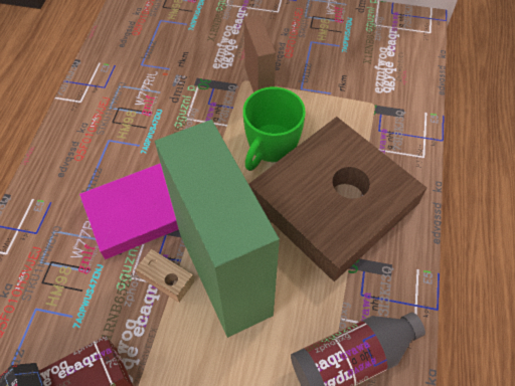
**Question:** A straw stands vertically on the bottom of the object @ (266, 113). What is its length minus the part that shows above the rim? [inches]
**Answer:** 2.8

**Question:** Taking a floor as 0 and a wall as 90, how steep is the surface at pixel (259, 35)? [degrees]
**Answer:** 0

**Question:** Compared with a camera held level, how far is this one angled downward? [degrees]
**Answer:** 59

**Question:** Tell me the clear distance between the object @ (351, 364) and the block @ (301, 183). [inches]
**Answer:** 2.6

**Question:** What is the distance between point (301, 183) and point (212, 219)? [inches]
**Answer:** 9.7

